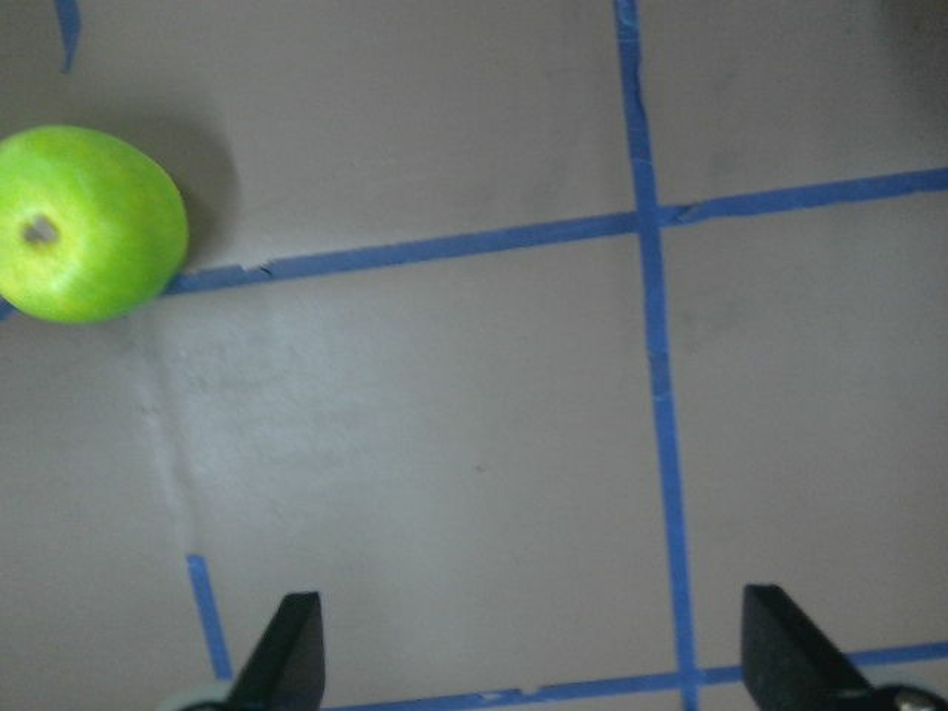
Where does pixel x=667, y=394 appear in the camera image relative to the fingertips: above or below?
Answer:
above
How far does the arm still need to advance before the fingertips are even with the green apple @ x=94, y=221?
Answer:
11.4 centimetres
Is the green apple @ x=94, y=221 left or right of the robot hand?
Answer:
left
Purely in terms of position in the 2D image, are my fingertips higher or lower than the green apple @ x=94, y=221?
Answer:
lower
